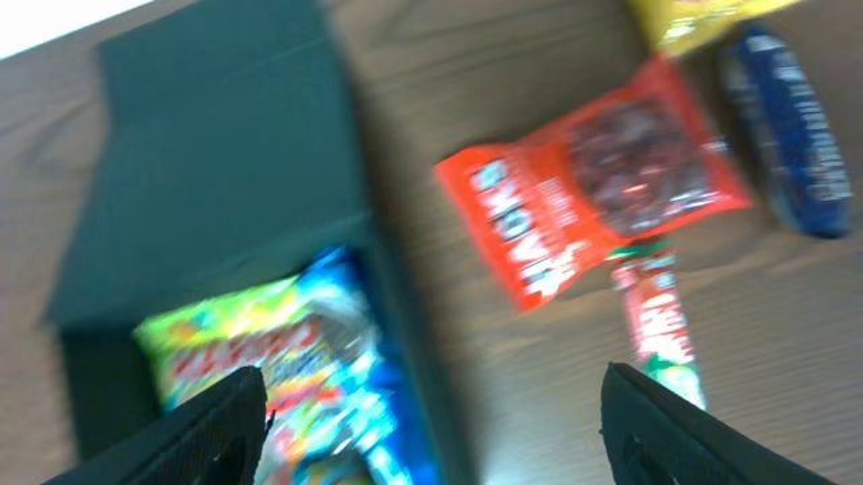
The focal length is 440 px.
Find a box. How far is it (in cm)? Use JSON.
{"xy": [229, 186], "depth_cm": 26.9}
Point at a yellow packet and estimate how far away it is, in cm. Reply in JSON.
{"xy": [681, 22], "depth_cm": 28.0}
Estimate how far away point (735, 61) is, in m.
0.277
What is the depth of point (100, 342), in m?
0.274
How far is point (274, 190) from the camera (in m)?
0.256
